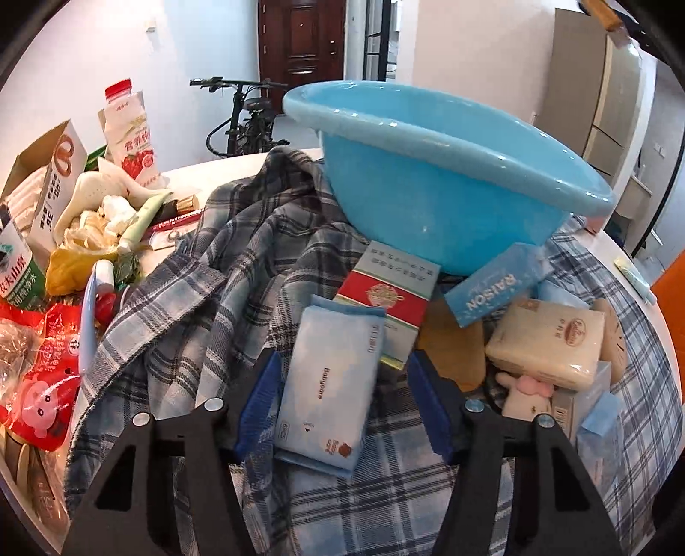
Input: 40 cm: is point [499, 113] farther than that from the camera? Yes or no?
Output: No.
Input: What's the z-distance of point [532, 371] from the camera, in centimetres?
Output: 11.5 cm, roughly.
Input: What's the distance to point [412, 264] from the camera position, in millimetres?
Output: Roughly 181 mm.
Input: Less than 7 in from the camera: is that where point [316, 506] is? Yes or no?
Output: Yes.
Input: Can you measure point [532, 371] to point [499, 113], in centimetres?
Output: 31.8 cm or so.
